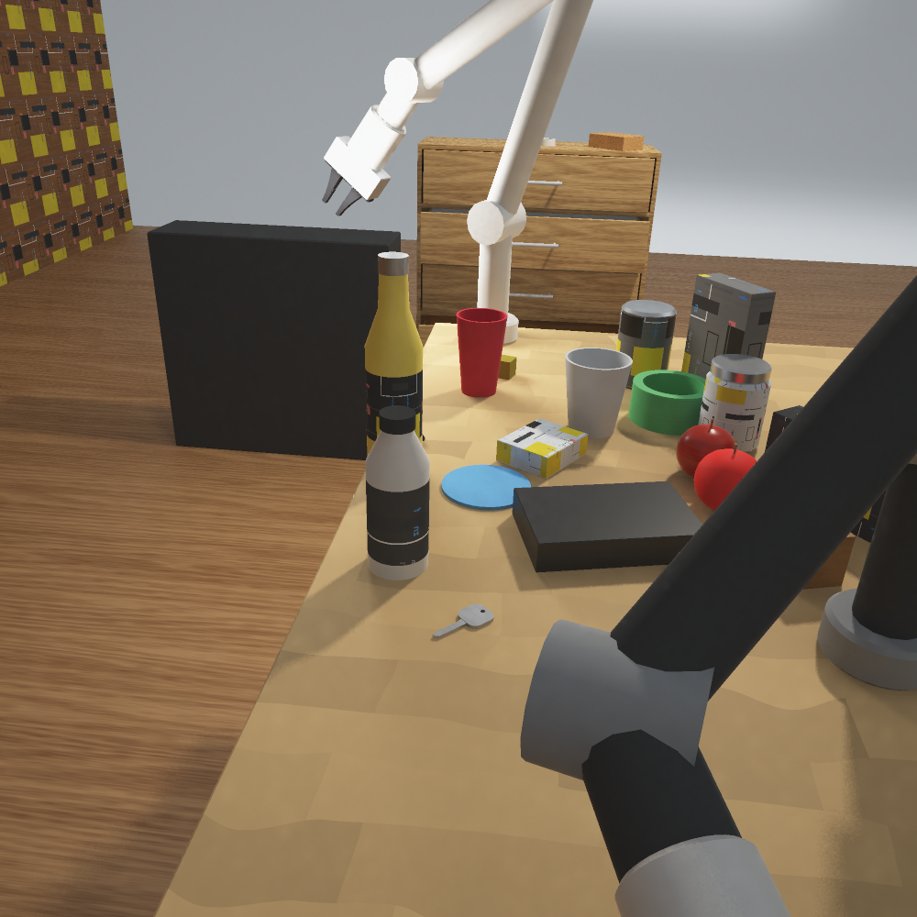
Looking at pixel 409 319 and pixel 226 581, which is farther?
pixel 226 581

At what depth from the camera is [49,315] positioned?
362.5 cm

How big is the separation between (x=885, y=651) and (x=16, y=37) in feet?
15.761

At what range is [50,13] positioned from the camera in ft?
14.179

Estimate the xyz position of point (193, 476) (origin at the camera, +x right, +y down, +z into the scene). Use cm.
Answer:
(-75.1, 5.1, 231.2)

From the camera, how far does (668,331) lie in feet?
3.588

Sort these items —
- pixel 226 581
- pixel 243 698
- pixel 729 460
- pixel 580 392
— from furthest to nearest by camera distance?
pixel 226 581 > pixel 243 698 > pixel 580 392 > pixel 729 460

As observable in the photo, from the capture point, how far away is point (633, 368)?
43.86 inches

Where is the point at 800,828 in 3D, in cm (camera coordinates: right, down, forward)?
(20.5, 22.1, 48.9)

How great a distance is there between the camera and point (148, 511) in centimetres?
213.3

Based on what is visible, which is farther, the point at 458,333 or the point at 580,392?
the point at 458,333

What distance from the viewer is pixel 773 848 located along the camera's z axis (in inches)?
18.73

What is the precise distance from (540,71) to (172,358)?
158.5 centimetres

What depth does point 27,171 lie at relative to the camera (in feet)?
13.788

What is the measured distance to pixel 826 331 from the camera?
147.65 inches

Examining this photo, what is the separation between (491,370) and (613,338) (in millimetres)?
346

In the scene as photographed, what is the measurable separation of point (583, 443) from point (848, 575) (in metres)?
0.310
